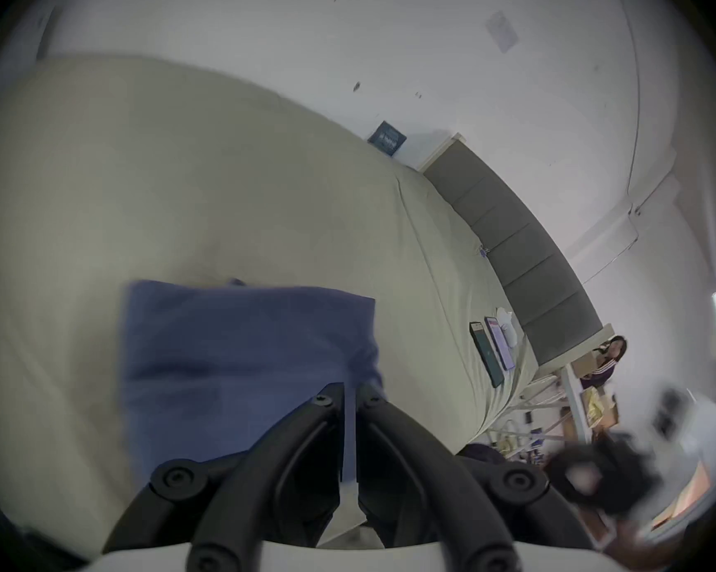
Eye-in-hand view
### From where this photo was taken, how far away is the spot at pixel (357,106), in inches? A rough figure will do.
35 in

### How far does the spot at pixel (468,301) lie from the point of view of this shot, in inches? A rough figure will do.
23 in

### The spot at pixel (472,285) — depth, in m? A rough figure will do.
0.67 m

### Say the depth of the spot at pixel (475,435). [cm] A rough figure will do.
32 cm

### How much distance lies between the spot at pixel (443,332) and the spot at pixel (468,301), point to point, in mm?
217 mm

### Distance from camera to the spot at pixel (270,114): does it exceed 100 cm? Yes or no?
No

